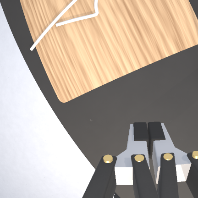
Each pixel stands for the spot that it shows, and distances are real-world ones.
distance the spot at pixel (191,102) to the spot at pixel (34,108) = 48.3 inches.
the spot at pixel (9,107) camera distance = 51.6 inches.
camera range to the spot at pixel (34,108) = 50.1 inches.
the spot at pixel (102,144) compared to the spot at pixel (191,102), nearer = The spot at pixel (191,102).
